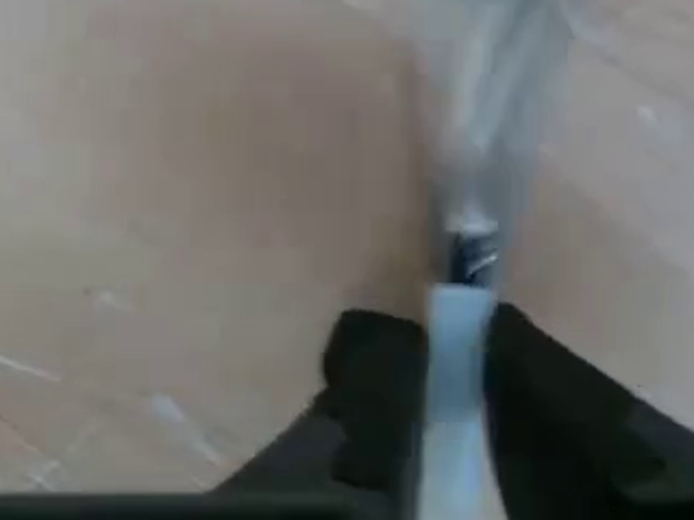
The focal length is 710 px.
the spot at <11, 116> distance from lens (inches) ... 3.0
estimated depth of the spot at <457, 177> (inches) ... 3.1
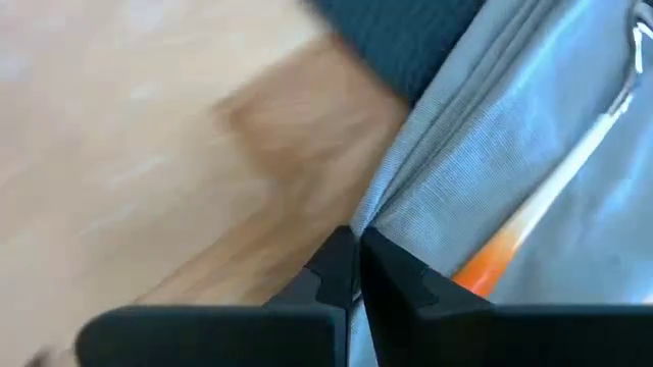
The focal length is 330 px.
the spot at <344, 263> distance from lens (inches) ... 3.0
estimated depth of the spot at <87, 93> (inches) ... 3.5
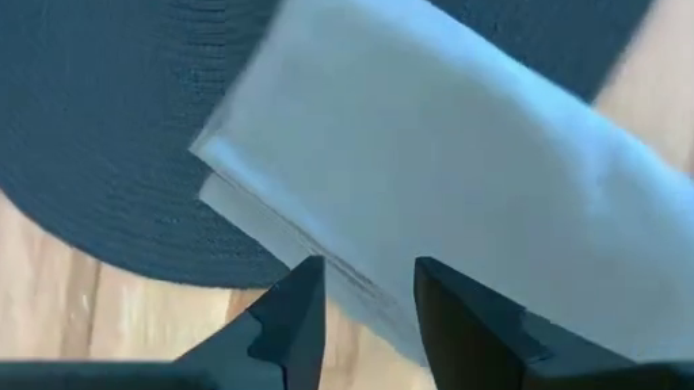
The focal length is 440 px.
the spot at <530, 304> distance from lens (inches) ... 6.8
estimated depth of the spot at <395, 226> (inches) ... 7.0
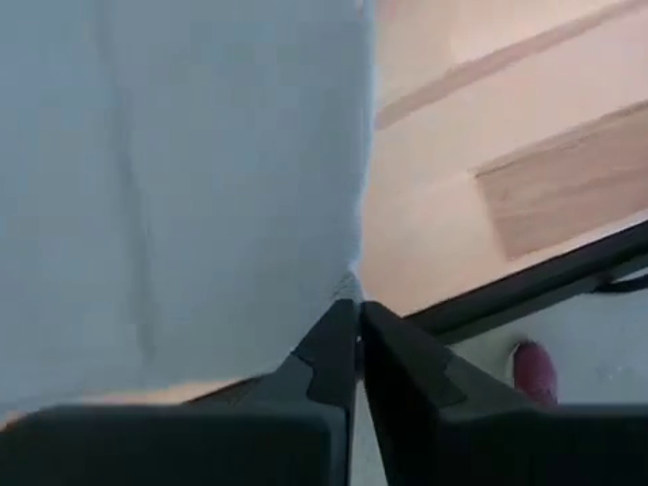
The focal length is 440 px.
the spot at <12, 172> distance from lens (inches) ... 7.7
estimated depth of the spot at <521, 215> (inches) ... 7.9
